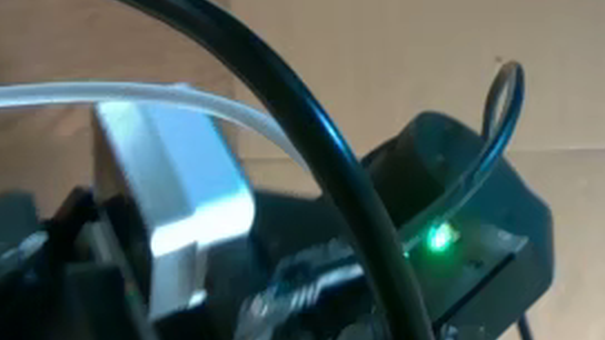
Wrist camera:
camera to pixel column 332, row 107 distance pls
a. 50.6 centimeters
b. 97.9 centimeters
b
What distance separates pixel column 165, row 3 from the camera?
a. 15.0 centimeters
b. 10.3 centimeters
b
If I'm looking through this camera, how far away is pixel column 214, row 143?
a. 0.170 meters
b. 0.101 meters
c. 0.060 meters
a
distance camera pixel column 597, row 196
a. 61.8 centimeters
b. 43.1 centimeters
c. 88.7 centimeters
c
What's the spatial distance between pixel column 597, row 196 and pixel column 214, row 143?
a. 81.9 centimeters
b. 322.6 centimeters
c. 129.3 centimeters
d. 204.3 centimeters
a
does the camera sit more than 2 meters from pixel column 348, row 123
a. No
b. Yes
a
